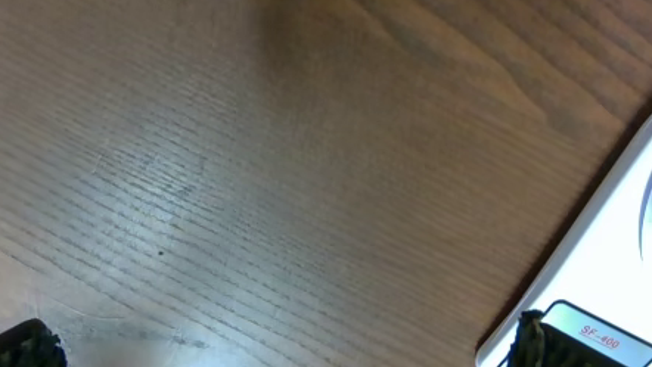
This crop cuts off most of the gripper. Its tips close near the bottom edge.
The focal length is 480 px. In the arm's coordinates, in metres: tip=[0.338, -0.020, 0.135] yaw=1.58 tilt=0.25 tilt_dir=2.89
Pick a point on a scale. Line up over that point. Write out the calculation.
Scale: pixel (623, 291)
Spot straight below the gripper: (265, 188)
Offset right in the picture ≈ 0.172 m
Offset up in the picture ≈ -0.046 m
Picture right, in the arm's axes = (cos(yaw), sin(yaw)) = (cos(1.58), sin(1.58)) = (-0.009, 1.000)
Picture up, in the arm's axes = (-sin(yaw), cos(yaw)) = (-1.000, -0.009)
Move = offset right × picture right + offset up × picture up = 0.172 × (-0.009, 1.000) + (-0.046) × (-1.000, -0.009) = (0.044, 0.172) m
Goal = tip + move = (0.338, -0.020) + (0.044, 0.172) = (0.382, 0.152) m
Length of the move = √(0.044² + 0.172²) = 0.178 m
Lined up already (within 0.02 m)? 0.178 ≥ 0.02, so no
